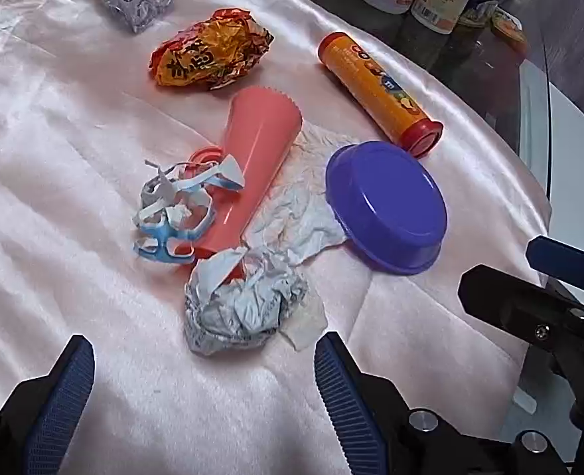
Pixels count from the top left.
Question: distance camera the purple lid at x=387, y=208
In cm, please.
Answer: approx. 19.0 centimetres

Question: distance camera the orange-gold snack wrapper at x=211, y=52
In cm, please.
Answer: approx. 20.2 centimetres

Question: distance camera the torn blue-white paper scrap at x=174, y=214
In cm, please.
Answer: approx. 14.0 centimetres

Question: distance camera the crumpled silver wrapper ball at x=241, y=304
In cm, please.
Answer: approx. 12.5 centimetres

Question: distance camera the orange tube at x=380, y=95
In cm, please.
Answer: approx. 23.2 centimetres

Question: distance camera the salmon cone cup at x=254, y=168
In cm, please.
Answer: approx. 17.4 centimetres

